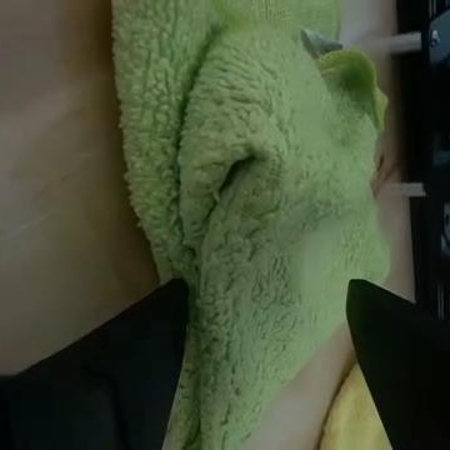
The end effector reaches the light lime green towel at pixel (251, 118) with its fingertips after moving 0.01 m to the left, 0.05 m up and 0.01 m back.
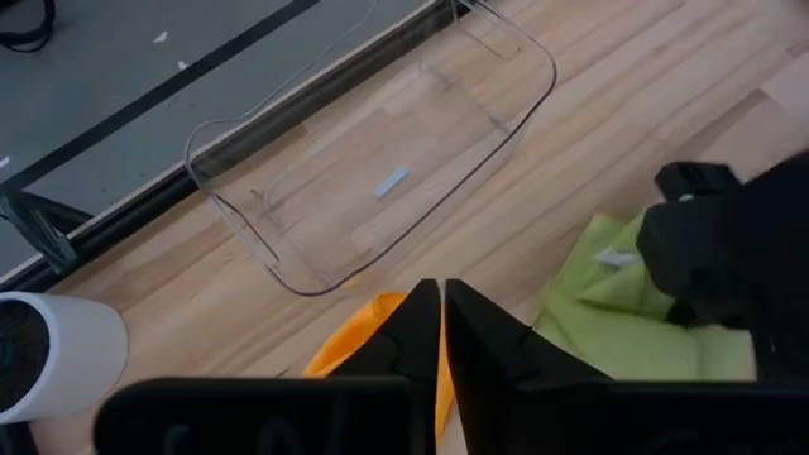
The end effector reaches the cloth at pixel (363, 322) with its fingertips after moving 0.05 m to the left, 0.13 m down and 0.19 m forward.
